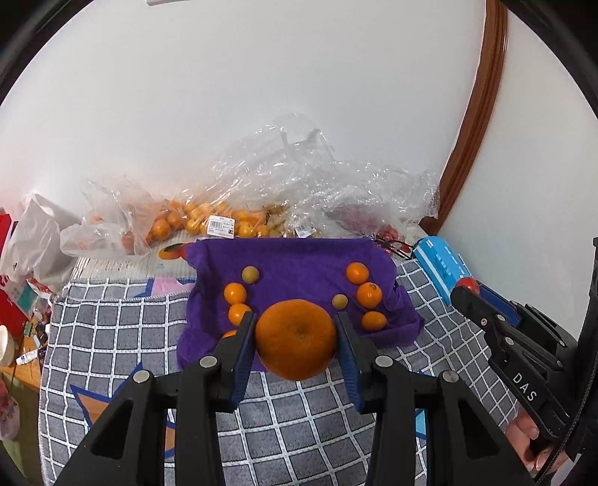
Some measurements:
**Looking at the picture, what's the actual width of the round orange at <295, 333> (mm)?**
38 millimetres

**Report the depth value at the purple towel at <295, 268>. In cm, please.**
40.3 centimetres

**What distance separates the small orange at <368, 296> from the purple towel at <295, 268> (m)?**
0.134 metres

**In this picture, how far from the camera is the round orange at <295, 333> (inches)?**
3.8 inches

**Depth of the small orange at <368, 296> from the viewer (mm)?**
352 millimetres

